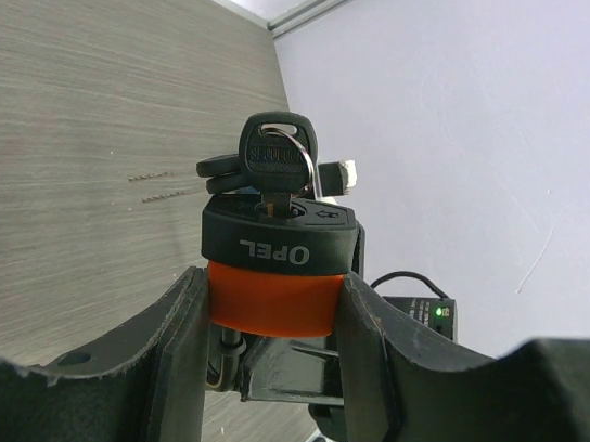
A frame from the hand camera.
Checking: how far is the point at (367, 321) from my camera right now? Looks like 0.097 m.
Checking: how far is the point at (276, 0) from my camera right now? Looks like 0.795 m.
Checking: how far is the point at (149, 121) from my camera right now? Looks like 0.509 m.
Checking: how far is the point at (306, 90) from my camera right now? Looks like 0.853 m.
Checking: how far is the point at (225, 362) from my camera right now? Looks like 0.154 m.
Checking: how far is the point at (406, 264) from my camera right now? Looks like 0.783 m.
